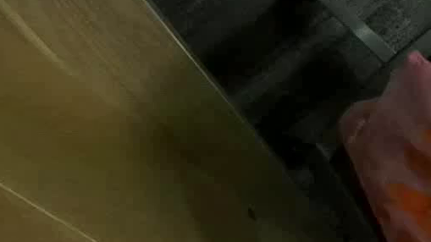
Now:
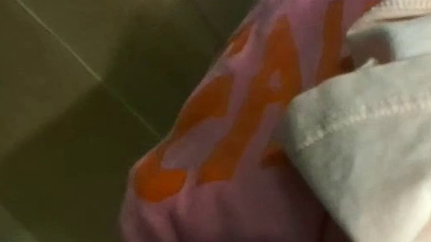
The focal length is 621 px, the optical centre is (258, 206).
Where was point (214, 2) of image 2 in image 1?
[158, 97]
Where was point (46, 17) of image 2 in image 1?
[50, 204]
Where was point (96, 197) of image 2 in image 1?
out of view
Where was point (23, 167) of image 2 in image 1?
out of view
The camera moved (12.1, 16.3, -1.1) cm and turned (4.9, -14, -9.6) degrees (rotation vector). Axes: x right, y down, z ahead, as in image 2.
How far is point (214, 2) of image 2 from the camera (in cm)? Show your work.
Match in image 1: (158, 97)
Lens distortion: small
Without the rotation = (158, 97) rotated by (-4.9, 14, 9.6) degrees = (325, 149)
Shift in y = 149 - 2 = 147 px
Pixels from centre = 149 - 206 = -57 px
Depth = (focal length * move down - pixels from centre * move ahead) / shift = (621 * 16.3 - (-57) * (-1.1)) / 147 = (10122.3 - 62.7) / 147 = 10059.6 / 147 = 68.4 cm
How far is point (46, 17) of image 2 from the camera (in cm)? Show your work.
Match in image 1: (50, 204)
Lens distortion: small
Without the rotation = (50, 204) rotated by (-4.9, 14, 9.6) degrees = (207, 235)
Shift in y = 235 - 17 = 218 px
Pixels from centre = 235 - 206 = 29 px
Depth = (focal length * move down - pixels from centre * move ahead) / shift = (621 * 16.3 - 29 * (-1.1)) / 218 = (10122.3 - (-31.9)) / 218 = 10154.2 / 218 = 46.6 cm
